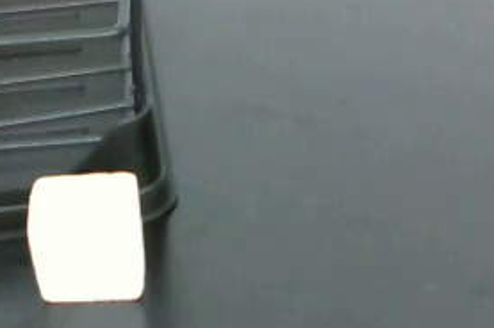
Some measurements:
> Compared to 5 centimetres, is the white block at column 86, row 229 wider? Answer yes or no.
No.
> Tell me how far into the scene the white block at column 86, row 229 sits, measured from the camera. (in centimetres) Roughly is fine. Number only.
35
